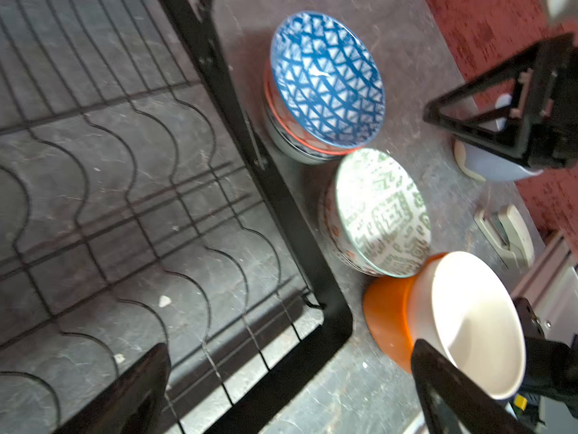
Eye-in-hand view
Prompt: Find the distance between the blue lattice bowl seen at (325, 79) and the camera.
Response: Looks like 10 inches.

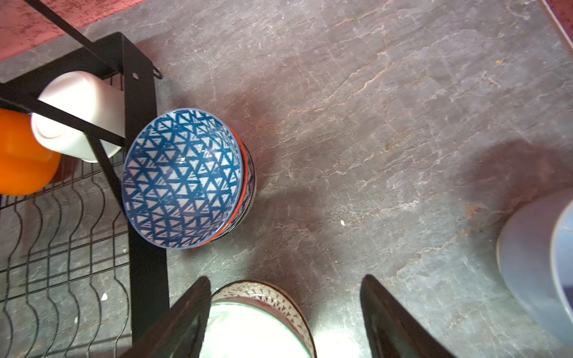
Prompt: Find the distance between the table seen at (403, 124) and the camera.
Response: Looks like 9 inches.

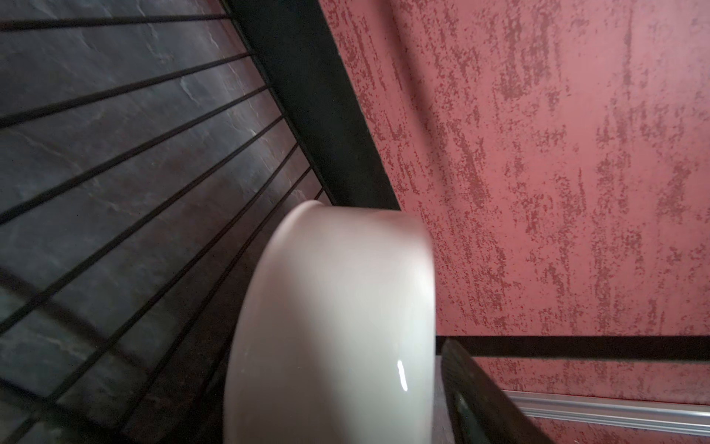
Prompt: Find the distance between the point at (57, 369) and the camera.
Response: Looks like 3 inches.

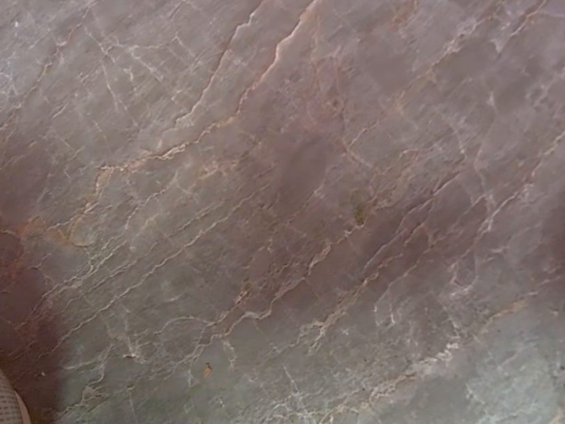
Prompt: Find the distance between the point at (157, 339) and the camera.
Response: Looks like 8 inches.

